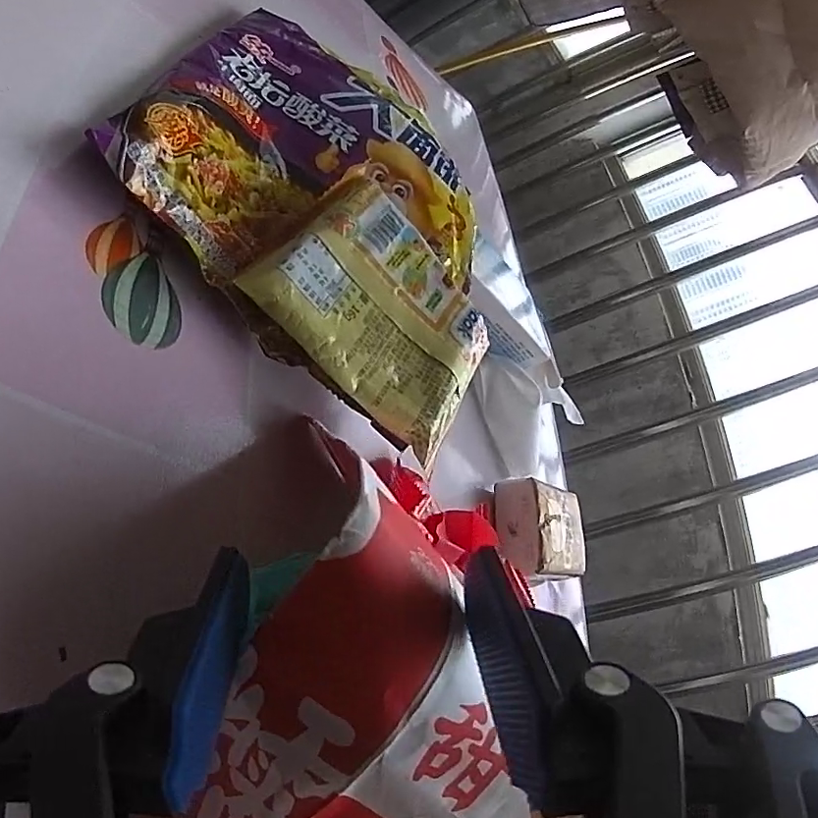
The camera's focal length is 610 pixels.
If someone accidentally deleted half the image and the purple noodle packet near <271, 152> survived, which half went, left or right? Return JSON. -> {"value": "right"}
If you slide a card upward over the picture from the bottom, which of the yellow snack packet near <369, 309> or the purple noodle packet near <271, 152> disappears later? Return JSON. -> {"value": "the purple noodle packet"}
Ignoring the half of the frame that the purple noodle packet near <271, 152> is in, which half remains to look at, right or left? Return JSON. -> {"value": "right"}
